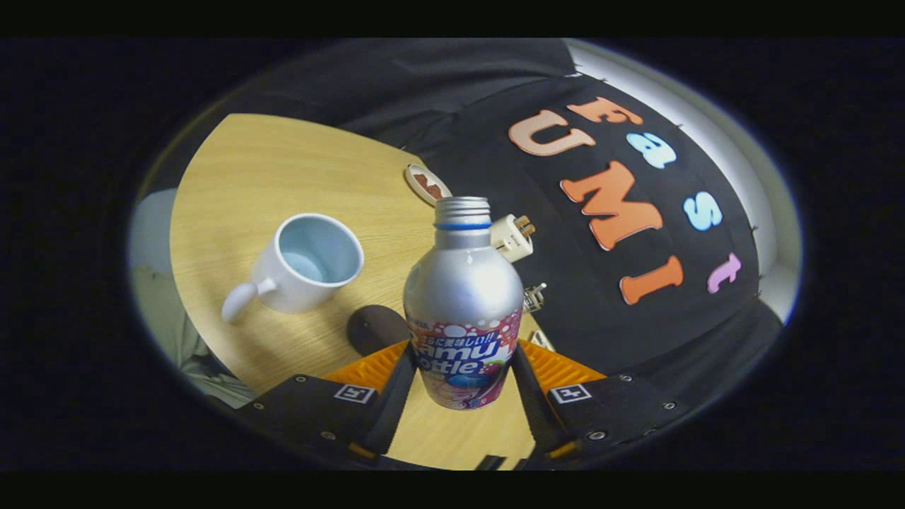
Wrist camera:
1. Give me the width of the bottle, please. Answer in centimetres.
6.4 centimetres
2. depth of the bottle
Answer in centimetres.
10.2 centimetres
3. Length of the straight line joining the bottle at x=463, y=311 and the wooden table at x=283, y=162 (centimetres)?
38.7 centimetres
